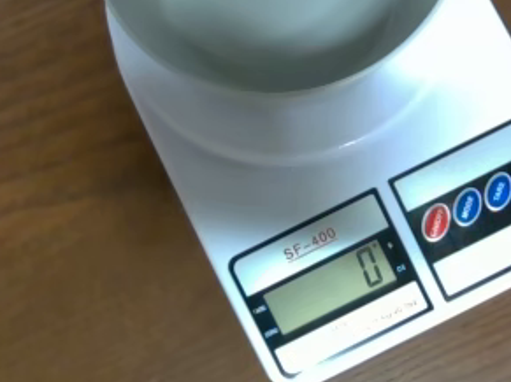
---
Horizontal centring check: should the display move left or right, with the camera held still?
Left
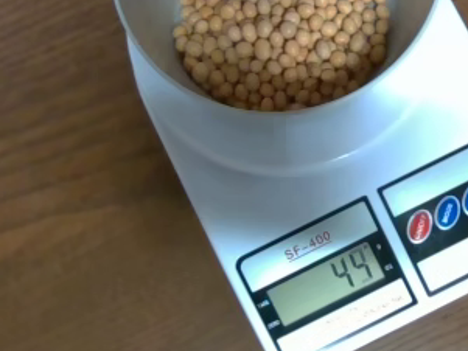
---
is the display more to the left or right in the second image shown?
Right
